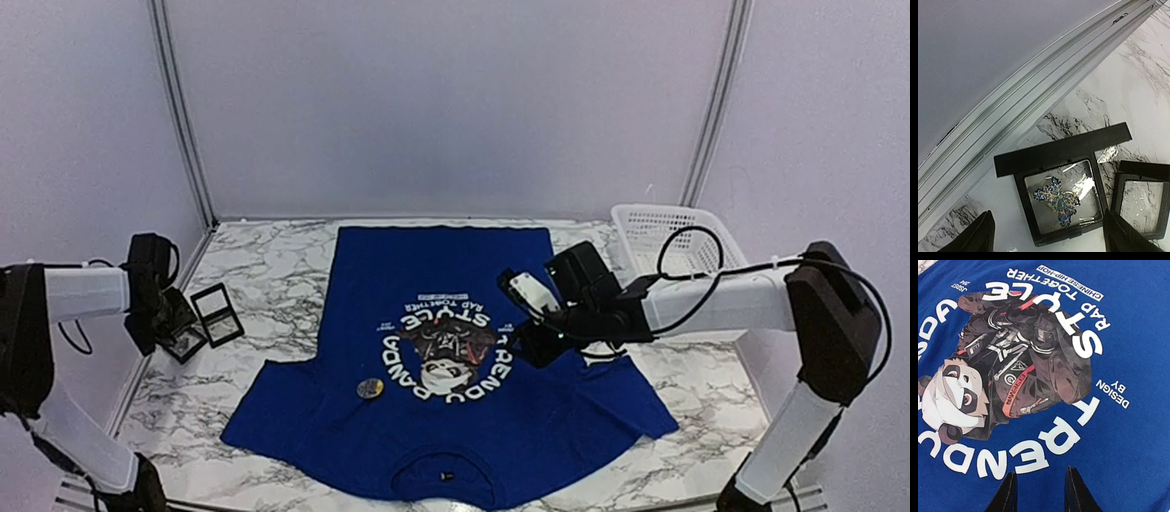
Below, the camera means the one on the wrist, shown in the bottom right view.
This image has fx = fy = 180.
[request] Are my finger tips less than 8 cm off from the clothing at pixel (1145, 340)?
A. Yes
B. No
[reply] B. No
